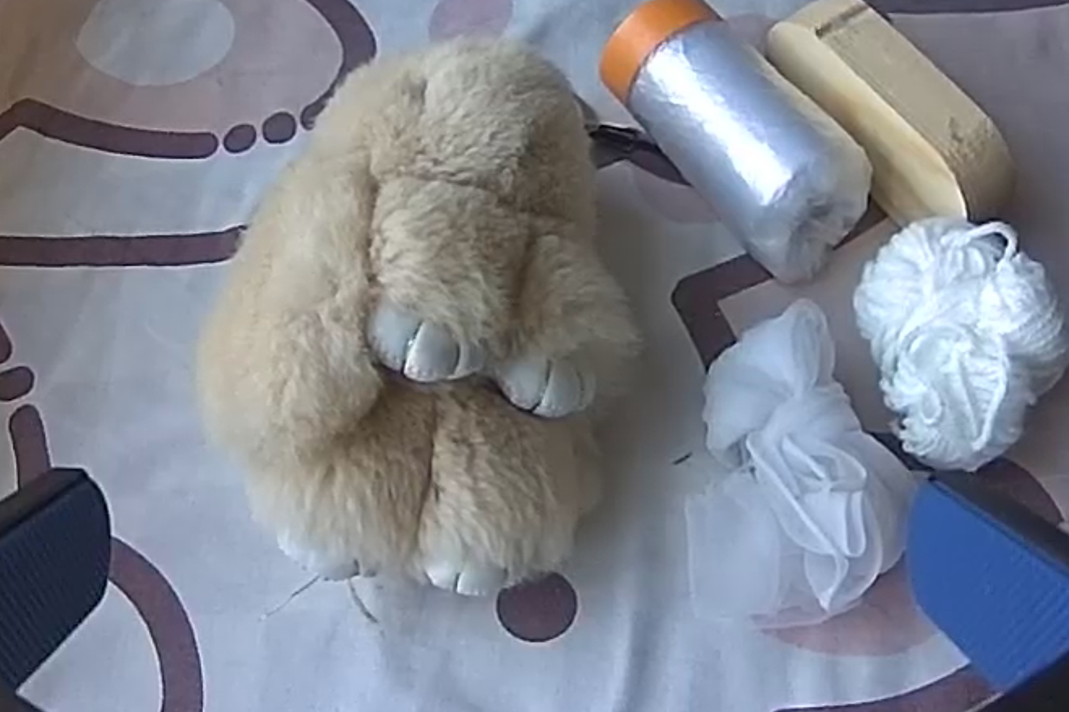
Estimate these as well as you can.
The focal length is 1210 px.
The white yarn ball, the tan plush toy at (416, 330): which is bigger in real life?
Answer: the tan plush toy
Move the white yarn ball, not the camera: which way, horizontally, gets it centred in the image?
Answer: left
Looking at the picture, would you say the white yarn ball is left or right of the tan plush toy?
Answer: right
